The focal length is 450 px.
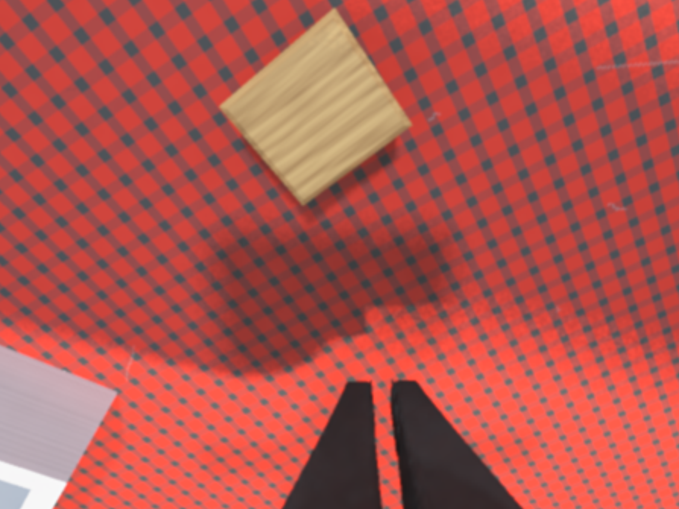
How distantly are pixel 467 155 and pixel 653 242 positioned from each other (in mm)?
70

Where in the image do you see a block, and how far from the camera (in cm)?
(316,110), 9.6 cm

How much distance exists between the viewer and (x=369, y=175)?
12.9 cm

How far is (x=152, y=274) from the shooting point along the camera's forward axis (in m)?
0.142

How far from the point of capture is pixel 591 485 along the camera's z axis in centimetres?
19.7

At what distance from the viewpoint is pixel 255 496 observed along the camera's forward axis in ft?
0.633

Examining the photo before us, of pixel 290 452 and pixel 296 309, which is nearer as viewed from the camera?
pixel 296 309

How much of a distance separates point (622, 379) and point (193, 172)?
0.556 ft

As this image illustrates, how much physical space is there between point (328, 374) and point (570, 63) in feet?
0.403

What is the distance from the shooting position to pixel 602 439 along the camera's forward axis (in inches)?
7.22

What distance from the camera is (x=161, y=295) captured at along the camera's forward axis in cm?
14.5

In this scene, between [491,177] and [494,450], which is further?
[494,450]

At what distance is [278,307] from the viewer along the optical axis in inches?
5.86

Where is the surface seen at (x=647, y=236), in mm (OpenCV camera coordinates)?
(98, -6, 140)

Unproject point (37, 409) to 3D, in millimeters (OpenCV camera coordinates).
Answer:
(-95, 49, 143)

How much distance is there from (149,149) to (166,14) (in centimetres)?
3.4

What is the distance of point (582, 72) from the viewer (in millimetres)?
117
